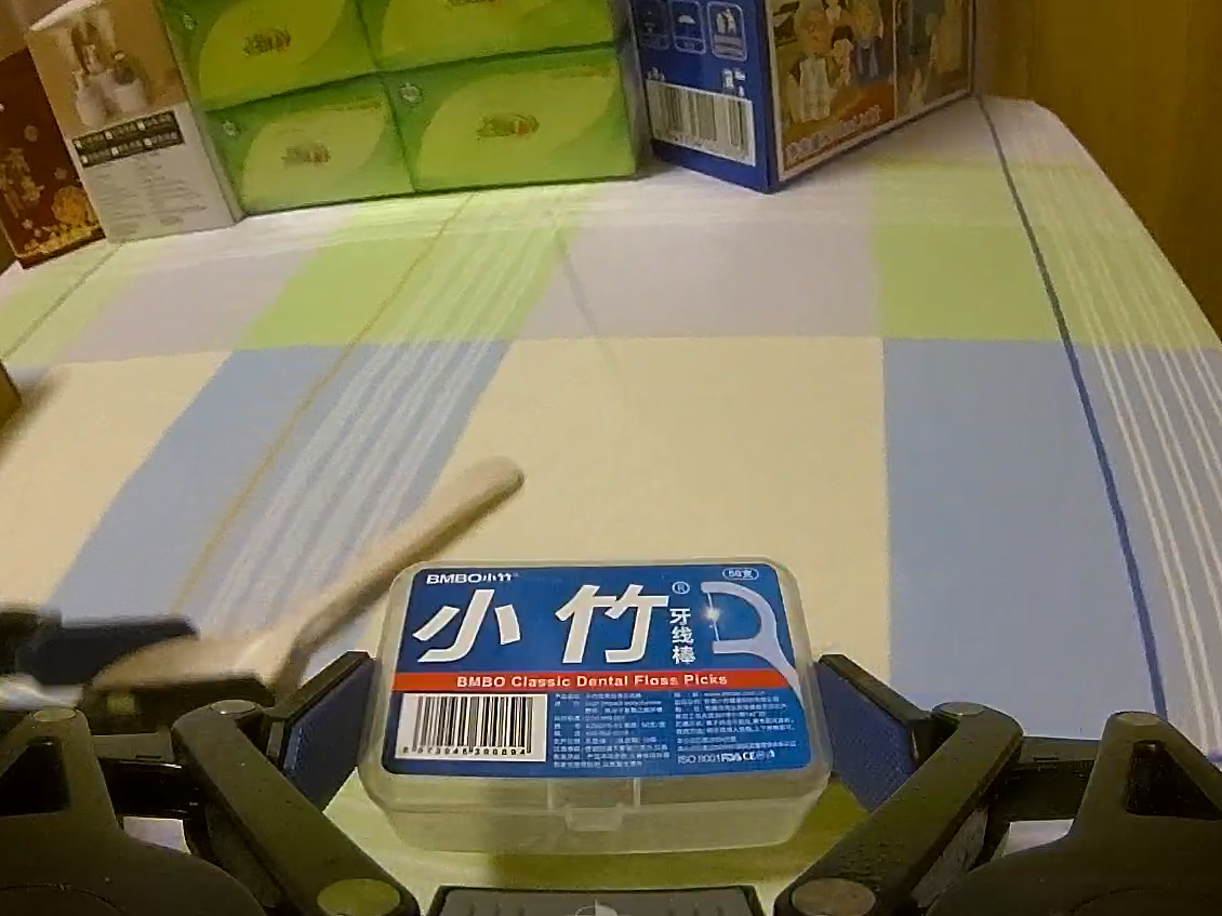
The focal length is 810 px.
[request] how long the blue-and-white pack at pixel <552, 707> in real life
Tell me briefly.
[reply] Maybe 7.0 cm.
